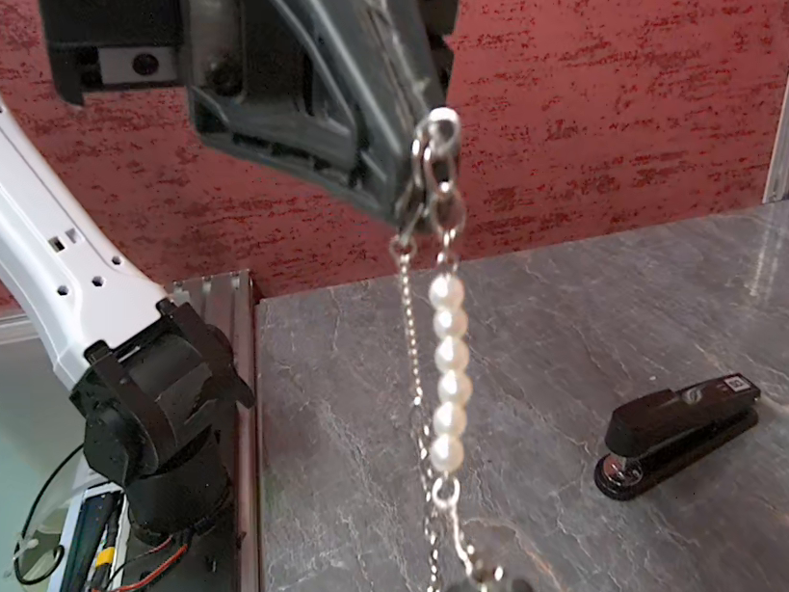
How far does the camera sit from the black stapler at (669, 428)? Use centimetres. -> Roughly 46.9 cm
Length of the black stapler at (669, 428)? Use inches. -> Roughly 5.6 in
